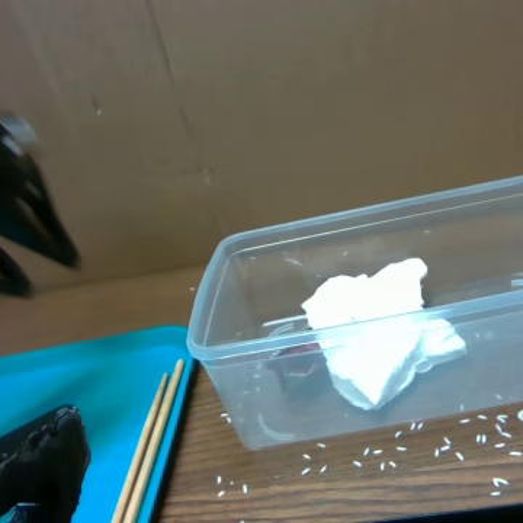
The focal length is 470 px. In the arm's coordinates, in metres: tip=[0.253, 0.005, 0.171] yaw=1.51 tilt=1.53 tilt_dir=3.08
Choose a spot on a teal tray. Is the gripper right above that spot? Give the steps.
Teal tray: pixel (99, 375)
Spot straight below the gripper: below the image
Offset right in the image ≈ -0.247 m
Offset up in the image ≈ 0.288 m
Image right, in the arm's axes = (cos(yaw), sin(yaw)) = (cos(1.51), sin(1.51)) = (0.061, 0.998)
Image up, in the arm's axes = (-sin(yaw), cos(yaw)) = (-0.998, 0.061)
Move = offset right · image right + offset up · image up = -0.247 · (0.061, 0.998) + 0.288 · (-0.998, 0.061) = (-0.302, -0.229) m
Goal = tip + move = (0.253, 0.005) + (-0.302, -0.229) = (-0.049, -0.224) m
Length of the move = √((-0.302)² + (-0.229)²) = 0.379 m
Lined up (within 0.02 m)? 0.379 ≥ 0.02, so no
